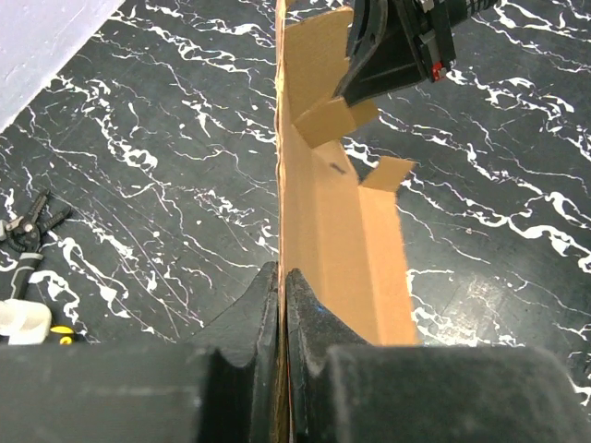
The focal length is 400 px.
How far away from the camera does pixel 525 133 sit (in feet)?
1.48

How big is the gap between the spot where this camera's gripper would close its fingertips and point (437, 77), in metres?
0.25

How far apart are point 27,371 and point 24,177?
1.761ft

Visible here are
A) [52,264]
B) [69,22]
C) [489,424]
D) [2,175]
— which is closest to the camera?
[489,424]

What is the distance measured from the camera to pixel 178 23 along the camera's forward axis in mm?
530

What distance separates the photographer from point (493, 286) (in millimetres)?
402

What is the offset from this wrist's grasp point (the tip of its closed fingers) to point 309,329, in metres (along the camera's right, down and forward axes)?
(0.008, 0.004, -0.064)

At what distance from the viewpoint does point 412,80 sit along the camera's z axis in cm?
33.4

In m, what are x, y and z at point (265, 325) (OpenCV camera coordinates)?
(-0.007, 0.023, 0.089)

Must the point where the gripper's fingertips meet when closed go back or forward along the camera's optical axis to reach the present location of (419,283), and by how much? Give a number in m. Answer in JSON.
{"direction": "forward", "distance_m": 0.257}

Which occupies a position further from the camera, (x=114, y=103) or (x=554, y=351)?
(x=114, y=103)

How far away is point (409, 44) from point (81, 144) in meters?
0.39

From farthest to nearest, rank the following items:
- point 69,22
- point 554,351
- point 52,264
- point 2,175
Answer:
point 69,22 > point 2,175 > point 52,264 > point 554,351

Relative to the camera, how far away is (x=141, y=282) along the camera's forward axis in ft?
1.38

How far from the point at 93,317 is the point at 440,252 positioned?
369 mm

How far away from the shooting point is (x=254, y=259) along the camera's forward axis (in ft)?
1.39

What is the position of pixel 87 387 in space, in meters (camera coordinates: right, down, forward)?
(-0.016, 0.013, 0.031)

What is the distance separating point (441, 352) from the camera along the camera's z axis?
33 mm

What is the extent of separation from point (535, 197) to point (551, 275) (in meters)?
0.09

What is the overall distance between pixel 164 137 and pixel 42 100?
0.18 metres

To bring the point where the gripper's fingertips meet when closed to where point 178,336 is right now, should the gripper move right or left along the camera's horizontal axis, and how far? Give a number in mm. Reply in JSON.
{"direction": "left", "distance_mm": 114}

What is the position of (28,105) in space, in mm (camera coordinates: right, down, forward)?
(-344, -149, 504)

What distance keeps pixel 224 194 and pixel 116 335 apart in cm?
18.7

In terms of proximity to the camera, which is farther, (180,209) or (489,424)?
(180,209)

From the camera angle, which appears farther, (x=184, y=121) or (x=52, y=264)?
(x=184, y=121)

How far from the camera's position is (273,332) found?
0.09 meters

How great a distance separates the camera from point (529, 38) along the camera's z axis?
49.2 cm
